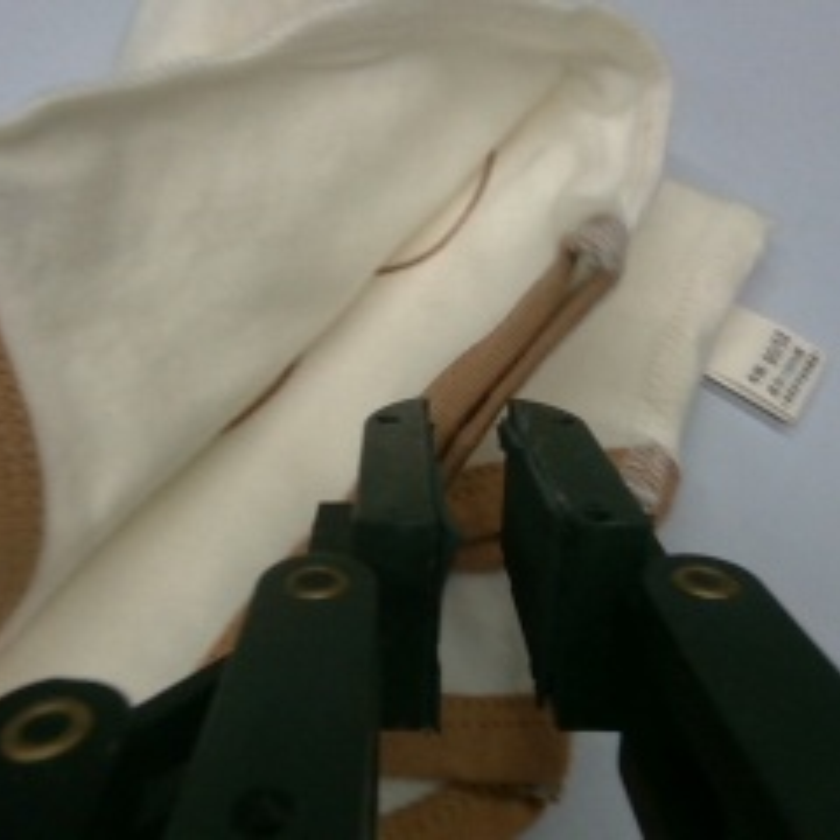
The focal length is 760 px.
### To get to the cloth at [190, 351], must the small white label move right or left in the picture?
Left.

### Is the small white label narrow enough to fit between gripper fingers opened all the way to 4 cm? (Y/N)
Y.

